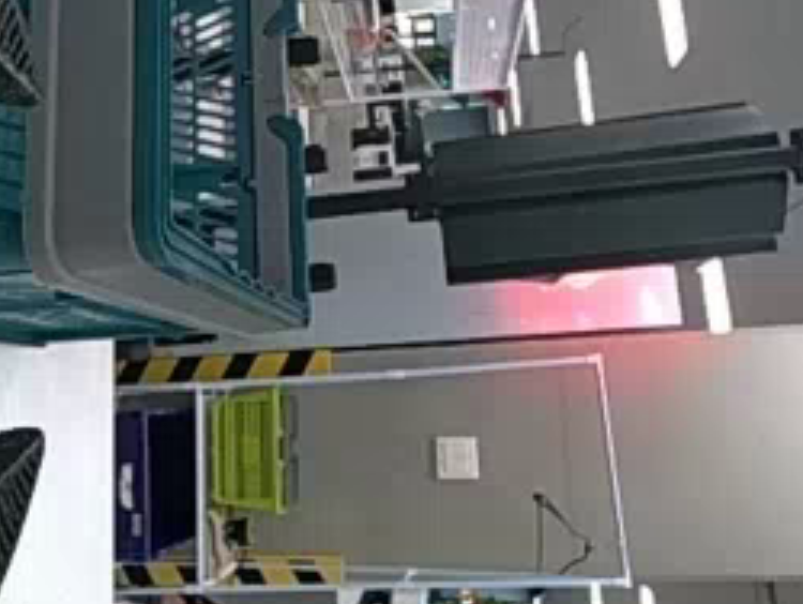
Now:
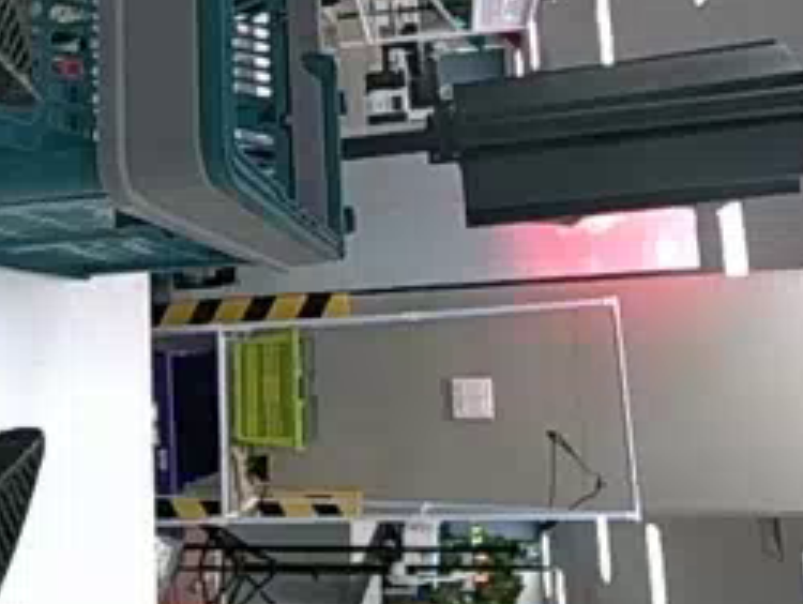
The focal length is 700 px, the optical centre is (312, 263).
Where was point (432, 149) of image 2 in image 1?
[410, 207]
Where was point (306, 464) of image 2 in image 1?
[287, 527]
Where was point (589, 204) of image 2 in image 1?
[567, 262]
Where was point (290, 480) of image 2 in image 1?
[270, 544]
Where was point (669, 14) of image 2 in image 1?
[646, 75]
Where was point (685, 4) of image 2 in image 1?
[660, 66]
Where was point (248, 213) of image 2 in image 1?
[190, 287]
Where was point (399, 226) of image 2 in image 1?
[382, 282]
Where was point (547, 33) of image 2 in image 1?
[529, 92]
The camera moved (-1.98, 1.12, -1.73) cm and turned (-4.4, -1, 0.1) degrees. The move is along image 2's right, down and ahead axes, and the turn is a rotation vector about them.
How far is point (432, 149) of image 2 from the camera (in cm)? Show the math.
Match in image 1: (410, 207)
Lens distortion: small
Corrected for the turn = (410, 207) rotated by (4.4, 1, -0.1) degrees = (423, 152)
Shift in x = 423 − 432 = -9 px, too small to triangulate
Depth ≈ 152.6 cm
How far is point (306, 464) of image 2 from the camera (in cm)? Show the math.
Match in image 1: (287, 527)
Lens distortion: small
Corrected for the turn = (287, 527) rotated by (4.4, 1, -0.1) degrees = (300, 467)
Shift in x = 300 − 306 = -6 px, too small to triangulate
Depth ≈ 230.4 cm
